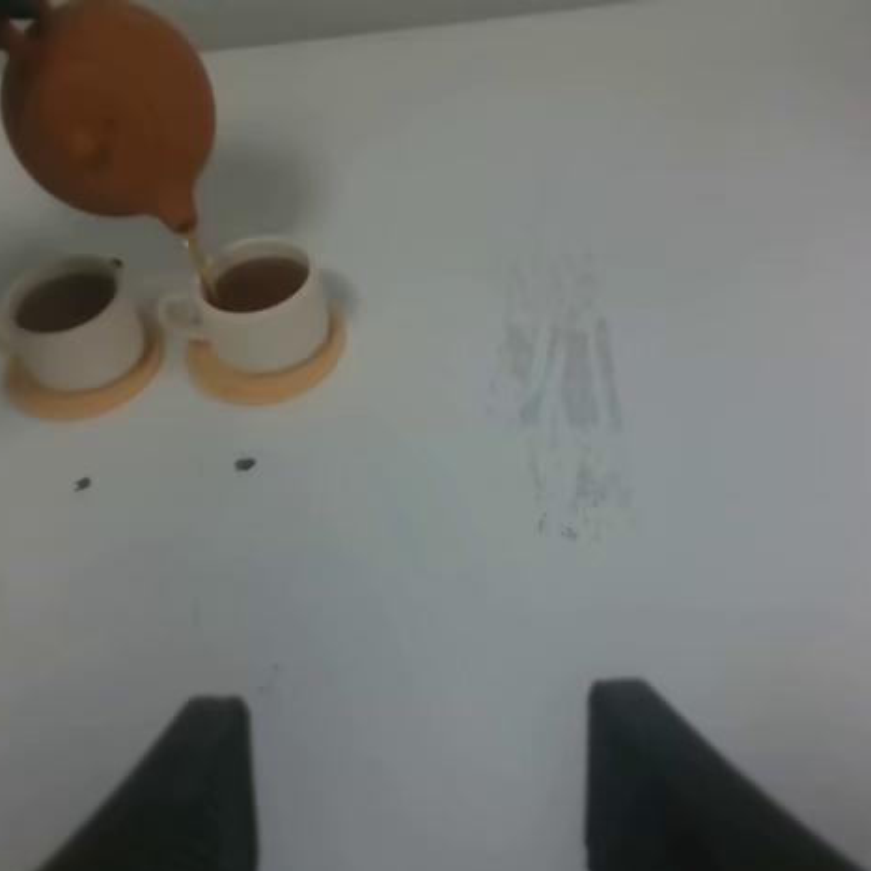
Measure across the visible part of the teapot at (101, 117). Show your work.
Actual size ≈ 7.8 cm
Edges: (2, 117), (215, 117)
Size in the image = 215 - 2 = 213 px
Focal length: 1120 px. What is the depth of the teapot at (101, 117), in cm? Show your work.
Depth = focal length × actual size / size in the image = 1120 × 7.8 / 213 = 41.0 cm
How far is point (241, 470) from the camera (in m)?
0.476
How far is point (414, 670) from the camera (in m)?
0.401
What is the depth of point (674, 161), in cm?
57.3
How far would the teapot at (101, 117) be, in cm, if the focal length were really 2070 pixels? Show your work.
Depth = focal length × actual size / size in the image = 2070 × 7.8 / 213 = 75.8 cm
